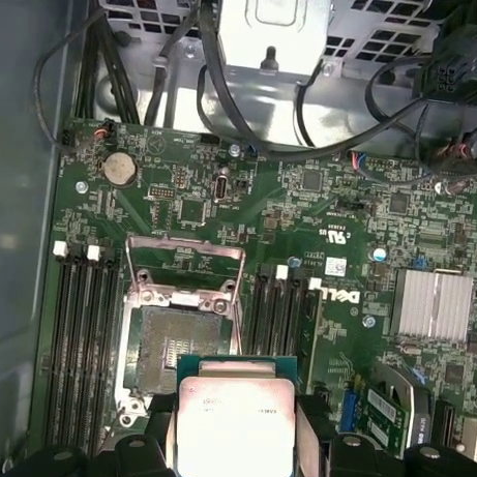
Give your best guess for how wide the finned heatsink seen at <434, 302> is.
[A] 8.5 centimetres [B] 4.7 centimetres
B
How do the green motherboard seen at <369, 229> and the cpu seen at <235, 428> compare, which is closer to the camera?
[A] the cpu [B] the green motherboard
A
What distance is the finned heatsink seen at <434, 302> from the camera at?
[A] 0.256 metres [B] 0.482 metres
A
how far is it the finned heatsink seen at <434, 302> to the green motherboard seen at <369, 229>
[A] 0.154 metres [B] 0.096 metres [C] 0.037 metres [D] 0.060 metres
D
